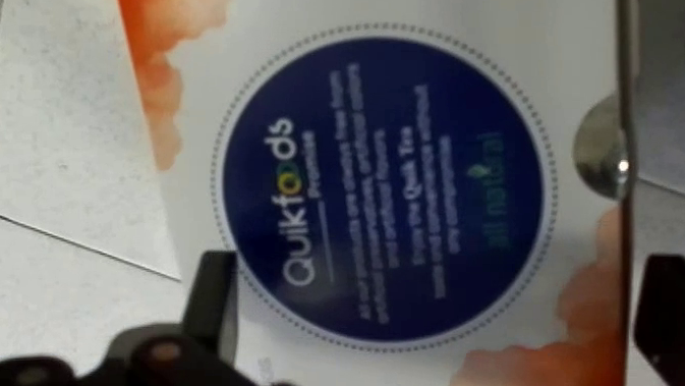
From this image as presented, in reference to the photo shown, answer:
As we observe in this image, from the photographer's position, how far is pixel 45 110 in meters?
0.292

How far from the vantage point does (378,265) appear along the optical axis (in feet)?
0.517

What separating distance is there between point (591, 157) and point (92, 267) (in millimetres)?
237

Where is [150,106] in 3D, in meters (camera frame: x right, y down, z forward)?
(-0.040, -0.018, 0.153)

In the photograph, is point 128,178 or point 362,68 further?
point 128,178

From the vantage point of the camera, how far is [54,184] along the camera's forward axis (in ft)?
0.998

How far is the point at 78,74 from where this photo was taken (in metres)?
0.285

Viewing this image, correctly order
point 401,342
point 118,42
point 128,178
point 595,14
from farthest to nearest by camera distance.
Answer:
point 128,178 → point 118,42 → point 401,342 → point 595,14

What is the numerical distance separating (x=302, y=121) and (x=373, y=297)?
4.1cm

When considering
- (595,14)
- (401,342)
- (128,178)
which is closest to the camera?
(595,14)

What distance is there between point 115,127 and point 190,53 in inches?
6.20

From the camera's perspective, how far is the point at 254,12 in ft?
0.468

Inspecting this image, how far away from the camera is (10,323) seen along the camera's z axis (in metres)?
0.333

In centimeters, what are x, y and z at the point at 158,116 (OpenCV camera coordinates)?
(-3.8, -1.6, 15.3)

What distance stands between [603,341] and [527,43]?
64mm

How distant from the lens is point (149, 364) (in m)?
0.110

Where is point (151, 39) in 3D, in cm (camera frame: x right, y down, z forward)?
(-3.8, -3.1, 14.7)

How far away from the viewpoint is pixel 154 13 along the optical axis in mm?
145

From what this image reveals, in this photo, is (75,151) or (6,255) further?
(6,255)

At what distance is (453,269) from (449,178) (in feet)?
0.065

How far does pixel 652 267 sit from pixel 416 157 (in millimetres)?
54

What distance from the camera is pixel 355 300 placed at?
161mm

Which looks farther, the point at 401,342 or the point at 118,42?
the point at 118,42
